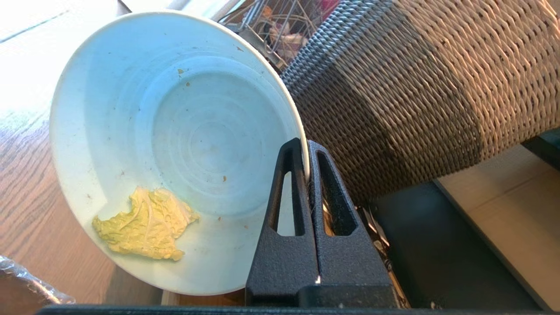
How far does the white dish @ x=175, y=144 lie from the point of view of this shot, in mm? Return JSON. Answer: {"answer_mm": 180}
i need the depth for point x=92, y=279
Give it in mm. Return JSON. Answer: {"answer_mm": 560}
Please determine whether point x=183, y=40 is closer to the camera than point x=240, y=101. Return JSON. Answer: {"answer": true}
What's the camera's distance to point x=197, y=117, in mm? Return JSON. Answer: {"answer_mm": 172}
